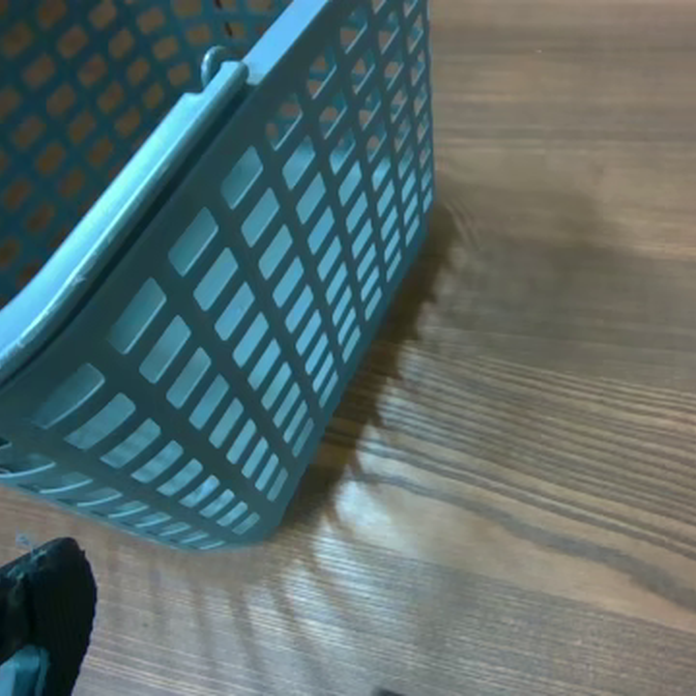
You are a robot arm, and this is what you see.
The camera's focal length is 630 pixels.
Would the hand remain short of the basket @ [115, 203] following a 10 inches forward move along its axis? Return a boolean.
False
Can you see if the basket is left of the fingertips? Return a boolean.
True
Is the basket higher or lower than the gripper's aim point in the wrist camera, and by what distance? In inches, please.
About 1.2 inches up.
